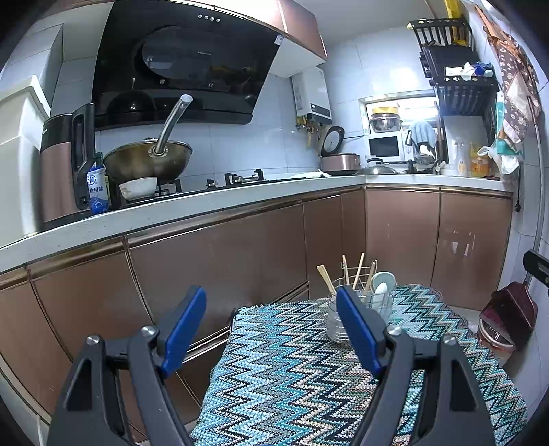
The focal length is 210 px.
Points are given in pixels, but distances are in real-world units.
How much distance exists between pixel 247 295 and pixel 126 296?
1.121ft

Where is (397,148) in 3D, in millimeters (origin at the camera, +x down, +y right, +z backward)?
(-635, 957, -1311)

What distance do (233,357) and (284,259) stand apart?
1.219 ft

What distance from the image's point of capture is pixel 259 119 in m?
1.252

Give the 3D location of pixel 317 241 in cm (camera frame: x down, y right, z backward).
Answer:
(4.1, 18.1, -81.9)

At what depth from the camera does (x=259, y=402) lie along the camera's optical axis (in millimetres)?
277

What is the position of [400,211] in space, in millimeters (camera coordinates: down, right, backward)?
(-106, 702, -996)

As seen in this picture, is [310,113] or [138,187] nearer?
[138,187]

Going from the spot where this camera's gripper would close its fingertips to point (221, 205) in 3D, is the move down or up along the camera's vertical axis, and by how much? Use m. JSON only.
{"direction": "up", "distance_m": 0.097}

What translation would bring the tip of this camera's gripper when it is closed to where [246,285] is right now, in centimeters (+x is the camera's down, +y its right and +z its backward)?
(12.1, -7.3, -46.3)

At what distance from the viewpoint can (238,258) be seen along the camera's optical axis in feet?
1.842

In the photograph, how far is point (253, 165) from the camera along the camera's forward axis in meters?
1.258

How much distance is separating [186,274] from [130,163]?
0.362 metres

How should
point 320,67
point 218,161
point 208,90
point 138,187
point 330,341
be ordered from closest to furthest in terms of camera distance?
point 330,341 < point 138,187 < point 208,90 < point 218,161 < point 320,67

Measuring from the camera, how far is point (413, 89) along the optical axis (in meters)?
1.091

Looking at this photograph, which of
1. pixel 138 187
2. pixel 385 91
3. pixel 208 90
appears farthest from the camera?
pixel 385 91

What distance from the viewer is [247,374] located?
0.347 meters

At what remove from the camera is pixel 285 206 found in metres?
0.667

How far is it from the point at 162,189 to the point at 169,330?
68.9 cm

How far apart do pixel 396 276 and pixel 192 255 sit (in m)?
1.141

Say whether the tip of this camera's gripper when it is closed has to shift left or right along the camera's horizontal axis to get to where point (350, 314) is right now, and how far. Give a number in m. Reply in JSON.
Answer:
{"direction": "right", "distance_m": 0.042}

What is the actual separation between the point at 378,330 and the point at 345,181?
0.934m

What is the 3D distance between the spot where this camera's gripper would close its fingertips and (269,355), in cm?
35.3

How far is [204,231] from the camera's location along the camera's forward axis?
483 mm

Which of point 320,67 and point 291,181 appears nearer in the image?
point 291,181

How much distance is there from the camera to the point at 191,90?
0.762 m

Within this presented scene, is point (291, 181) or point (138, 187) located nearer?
point (138, 187)
